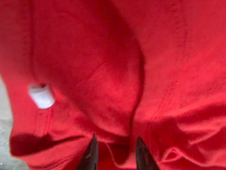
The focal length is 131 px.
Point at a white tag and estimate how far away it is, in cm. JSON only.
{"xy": [42, 95], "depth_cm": 9.7}
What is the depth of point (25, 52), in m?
0.083
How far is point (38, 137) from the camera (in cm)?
12.7
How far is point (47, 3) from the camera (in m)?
0.070
